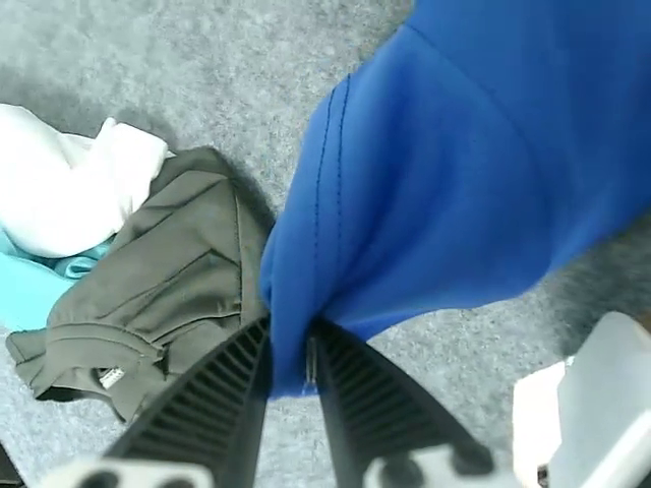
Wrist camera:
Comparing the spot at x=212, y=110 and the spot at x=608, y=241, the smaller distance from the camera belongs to the spot at x=608, y=241.
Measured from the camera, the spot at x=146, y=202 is 240 millimetres away.
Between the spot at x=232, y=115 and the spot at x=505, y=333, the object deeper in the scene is the spot at x=232, y=115.
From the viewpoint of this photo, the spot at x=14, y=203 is 255 millimetres away.
